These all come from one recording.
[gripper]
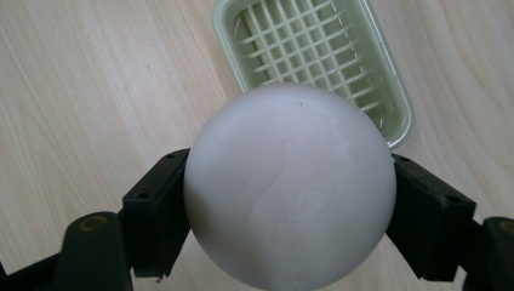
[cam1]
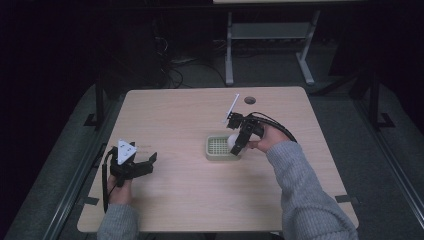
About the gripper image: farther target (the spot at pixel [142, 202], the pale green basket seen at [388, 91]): the pale green basket seen at [388, 91]
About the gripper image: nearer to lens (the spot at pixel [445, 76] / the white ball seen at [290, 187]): the white ball seen at [290, 187]
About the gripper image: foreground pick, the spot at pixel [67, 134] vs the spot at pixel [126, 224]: the spot at pixel [126, 224]
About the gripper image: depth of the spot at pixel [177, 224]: 8.0 cm
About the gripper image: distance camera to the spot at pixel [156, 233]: 6.7 cm
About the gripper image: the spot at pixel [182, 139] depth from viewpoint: 18.8 cm
